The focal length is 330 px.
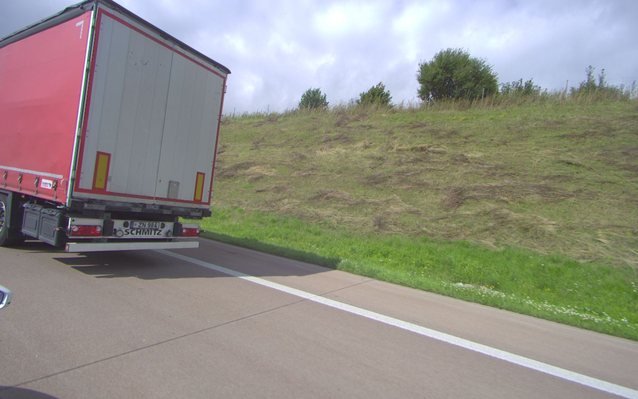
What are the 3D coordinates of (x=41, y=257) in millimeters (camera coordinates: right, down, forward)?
(-5004, 841, 5886)

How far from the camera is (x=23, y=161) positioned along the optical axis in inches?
224

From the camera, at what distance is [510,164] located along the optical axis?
632 inches

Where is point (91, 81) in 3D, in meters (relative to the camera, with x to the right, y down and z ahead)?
(-3.14, -1.68, 4.50)

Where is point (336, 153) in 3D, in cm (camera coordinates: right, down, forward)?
(107, -354, 2192)

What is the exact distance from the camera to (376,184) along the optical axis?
17.0 meters

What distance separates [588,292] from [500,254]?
2.48 m

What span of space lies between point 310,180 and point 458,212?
28.1ft

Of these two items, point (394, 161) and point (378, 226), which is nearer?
point (378, 226)

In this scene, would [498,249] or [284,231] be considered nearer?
[498,249]

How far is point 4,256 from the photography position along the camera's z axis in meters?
5.61

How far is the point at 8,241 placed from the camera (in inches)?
248

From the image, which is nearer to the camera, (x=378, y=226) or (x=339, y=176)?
(x=378, y=226)

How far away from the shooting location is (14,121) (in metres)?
5.96

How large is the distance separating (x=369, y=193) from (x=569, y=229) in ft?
26.4

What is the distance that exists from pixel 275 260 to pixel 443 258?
564cm

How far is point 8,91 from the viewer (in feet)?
20.6

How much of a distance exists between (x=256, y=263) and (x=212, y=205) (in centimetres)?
263

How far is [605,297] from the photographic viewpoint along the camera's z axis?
8.52 metres

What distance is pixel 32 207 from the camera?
5.35 meters

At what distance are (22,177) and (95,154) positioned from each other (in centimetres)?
250

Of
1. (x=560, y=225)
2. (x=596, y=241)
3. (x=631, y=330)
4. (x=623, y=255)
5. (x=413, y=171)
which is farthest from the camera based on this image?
(x=413, y=171)

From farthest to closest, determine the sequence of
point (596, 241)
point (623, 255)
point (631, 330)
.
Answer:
point (596, 241) → point (623, 255) → point (631, 330)
